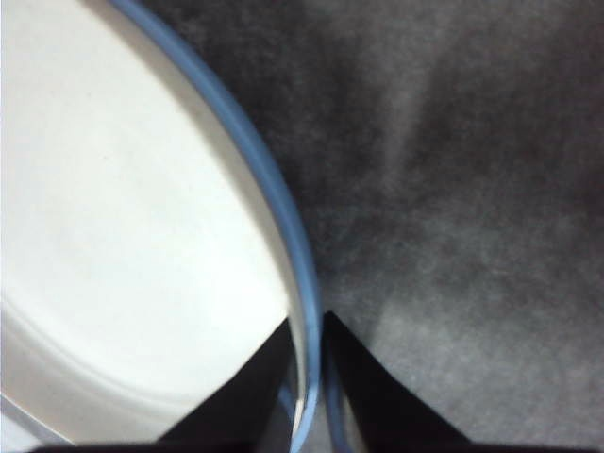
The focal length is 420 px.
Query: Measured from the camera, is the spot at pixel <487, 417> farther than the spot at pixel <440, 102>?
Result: yes
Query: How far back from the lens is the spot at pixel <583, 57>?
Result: 3.3 inches
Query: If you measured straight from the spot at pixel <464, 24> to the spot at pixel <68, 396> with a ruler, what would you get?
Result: 9.1 inches
